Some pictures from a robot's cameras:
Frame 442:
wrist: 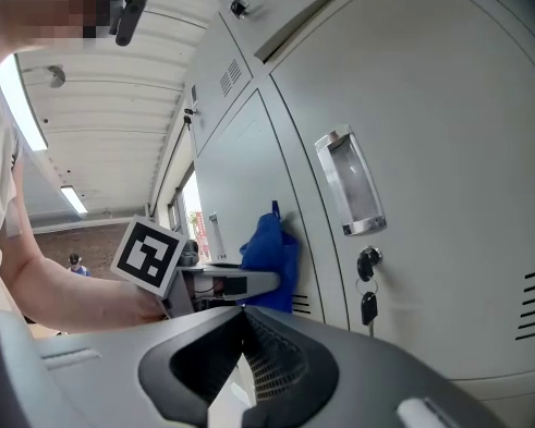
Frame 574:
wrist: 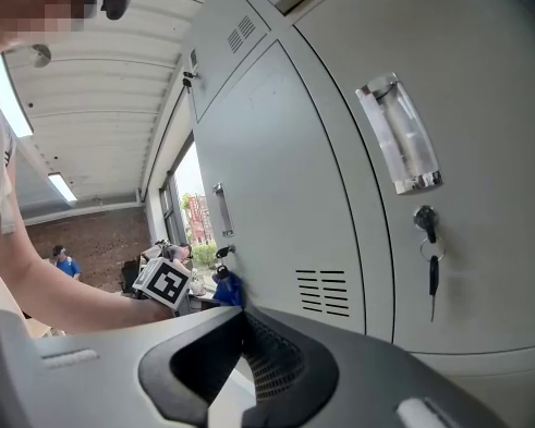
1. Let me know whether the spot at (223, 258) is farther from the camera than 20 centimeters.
yep
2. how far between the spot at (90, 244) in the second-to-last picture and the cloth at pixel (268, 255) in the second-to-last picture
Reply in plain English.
A straight line from the spot at (90, 244) in the second-to-last picture to the cloth at pixel (268, 255) in the second-to-last picture would be 527.9 centimeters long.
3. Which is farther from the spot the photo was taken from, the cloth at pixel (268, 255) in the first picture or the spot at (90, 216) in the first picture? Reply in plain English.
Comparing how far the cloth at pixel (268, 255) in the first picture and the spot at (90, 216) in the first picture are from the camera, the farther is the spot at (90, 216) in the first picture.
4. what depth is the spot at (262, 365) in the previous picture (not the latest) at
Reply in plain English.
The spot at (262, 365) in the previous picture (not the latest) sits 6.1 centimeters from the camera.
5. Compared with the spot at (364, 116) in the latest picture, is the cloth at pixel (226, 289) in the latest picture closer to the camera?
nope
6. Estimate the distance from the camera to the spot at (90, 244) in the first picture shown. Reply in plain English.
The range from the camera to the spot at (90, 244) in the first picture shown is 280.3 centimeters.
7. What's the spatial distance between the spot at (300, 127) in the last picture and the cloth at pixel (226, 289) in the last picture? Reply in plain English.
distance from the spot at (300, 127) in the last picture to the cloth at pixel (226, 289) in the last picture is roughly 30.4 centimeters
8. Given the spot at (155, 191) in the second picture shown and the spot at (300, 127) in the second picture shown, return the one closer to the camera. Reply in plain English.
Between the spot at (155, 191) in the second picture shown and the spot at (300, 127) in the second picture shown, the one more in the foreground is the spot at (300, 127) in the second picture shown.
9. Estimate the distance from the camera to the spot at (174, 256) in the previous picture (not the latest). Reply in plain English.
The camera is separated from the spot at (174, 256) in the previous picture (not the latest) by 13.9 centimeters.
